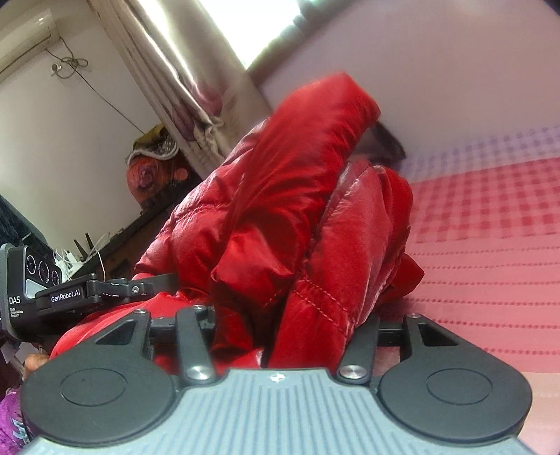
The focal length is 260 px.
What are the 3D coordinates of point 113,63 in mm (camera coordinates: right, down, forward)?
(-1058, -1099, 1179)

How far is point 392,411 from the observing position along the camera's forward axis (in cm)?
4.1

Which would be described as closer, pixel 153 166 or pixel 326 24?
pixel 326 24

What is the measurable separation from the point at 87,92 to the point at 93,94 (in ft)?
0.18

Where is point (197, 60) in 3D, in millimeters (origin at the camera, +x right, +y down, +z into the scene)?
(-238, -519, 636)

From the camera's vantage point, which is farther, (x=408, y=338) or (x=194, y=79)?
(x=194, y=79)

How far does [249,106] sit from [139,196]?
69.9 cm

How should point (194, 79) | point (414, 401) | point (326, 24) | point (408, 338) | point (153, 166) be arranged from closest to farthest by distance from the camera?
point (414, 401)
point (408, 338)
point (326, 24)
point (194, 79)
point (153, 166)

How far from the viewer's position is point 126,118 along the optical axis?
1.31m

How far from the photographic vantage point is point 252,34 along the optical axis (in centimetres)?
60.3

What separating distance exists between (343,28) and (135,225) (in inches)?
37.21

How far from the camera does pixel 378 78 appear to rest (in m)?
0.42

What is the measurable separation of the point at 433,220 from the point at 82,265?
116.3 cm

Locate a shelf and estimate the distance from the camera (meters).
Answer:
(135, 238), 0.924 meters

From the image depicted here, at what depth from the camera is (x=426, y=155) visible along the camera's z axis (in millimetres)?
434

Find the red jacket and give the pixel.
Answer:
(287, 217)

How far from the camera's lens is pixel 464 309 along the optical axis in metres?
0.17

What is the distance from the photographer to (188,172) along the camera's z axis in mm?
1051

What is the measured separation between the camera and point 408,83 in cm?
37.7
